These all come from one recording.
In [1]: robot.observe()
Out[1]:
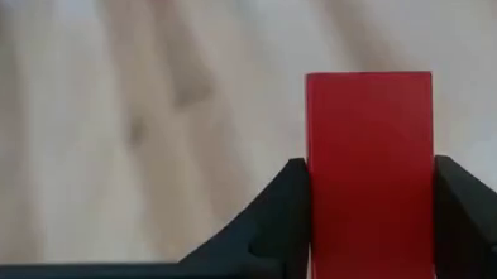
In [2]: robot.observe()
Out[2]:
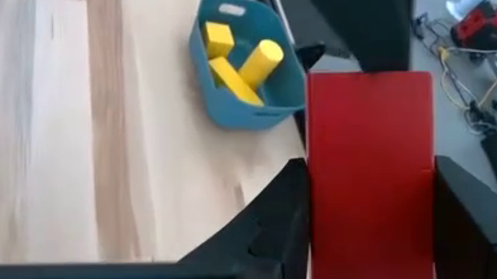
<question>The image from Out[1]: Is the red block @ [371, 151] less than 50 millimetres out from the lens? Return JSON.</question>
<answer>{"value": false}</answer>
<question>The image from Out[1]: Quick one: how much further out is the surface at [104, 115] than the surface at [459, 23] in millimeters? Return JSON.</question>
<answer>{"value_mm": 106}</answer>
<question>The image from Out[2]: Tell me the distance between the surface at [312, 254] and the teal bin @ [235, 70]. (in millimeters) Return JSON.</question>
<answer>{"value_mm": 407}</answer>
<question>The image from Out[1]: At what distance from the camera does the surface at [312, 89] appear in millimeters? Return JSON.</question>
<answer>{"value_mm": 96}</answer>
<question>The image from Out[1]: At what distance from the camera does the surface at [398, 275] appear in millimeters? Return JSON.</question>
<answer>{"value_mm": 93}</answer>
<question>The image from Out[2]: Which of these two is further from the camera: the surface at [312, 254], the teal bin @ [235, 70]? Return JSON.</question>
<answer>{"value": "teal bin @ [235, 70]"}</answer>
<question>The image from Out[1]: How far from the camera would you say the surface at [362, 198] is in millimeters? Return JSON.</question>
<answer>{"value_mm": 95}</answer>
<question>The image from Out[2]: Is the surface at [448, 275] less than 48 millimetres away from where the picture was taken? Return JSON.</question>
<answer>{"value": false}</answer>
